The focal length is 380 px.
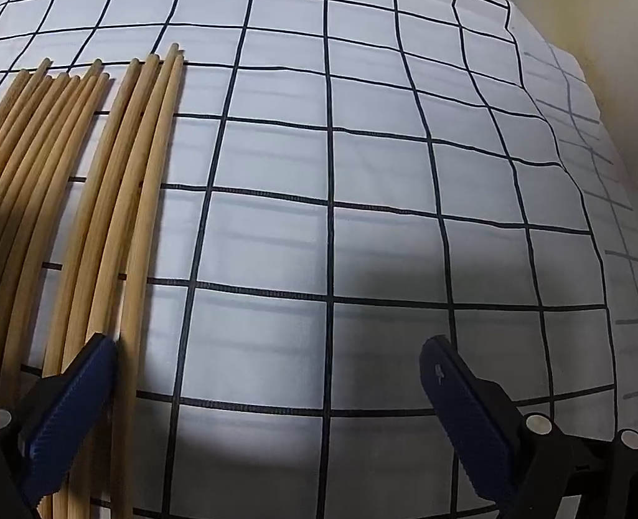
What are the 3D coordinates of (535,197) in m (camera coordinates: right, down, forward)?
(0.111, -0.030, 0.171)

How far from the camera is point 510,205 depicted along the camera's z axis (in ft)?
0.547

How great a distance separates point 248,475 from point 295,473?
15 millimetres

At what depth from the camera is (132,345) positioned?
111mm

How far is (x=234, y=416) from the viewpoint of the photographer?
111 millimetres

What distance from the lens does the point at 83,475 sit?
0.088 meters

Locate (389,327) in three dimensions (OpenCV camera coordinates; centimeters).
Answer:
(2.6, 2.4, 13.4)

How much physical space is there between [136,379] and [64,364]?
0.025 meters

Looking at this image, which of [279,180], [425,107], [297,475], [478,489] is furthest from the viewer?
[425,107]

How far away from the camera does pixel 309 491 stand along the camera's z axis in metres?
0.105

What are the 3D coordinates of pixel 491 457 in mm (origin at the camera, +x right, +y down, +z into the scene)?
(39, 43, 69)

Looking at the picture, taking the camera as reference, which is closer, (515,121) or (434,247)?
(434,247)

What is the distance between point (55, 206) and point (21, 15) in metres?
0.187

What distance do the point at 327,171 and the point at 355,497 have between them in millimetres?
124

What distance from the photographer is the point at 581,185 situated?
189 mm

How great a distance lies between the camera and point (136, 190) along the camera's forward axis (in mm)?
134

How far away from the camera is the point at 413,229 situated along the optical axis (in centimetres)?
15.3

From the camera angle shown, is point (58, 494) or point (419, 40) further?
point (419, 40)

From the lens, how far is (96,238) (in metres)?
0.121

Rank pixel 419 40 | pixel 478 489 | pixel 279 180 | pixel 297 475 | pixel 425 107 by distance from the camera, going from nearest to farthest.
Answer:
pixel 478 489 < pixel 297 475 < pixel 279 180 < pixel 425 107 < pixel 419 40

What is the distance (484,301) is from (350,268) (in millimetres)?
58

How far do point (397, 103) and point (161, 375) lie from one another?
0.540 ft
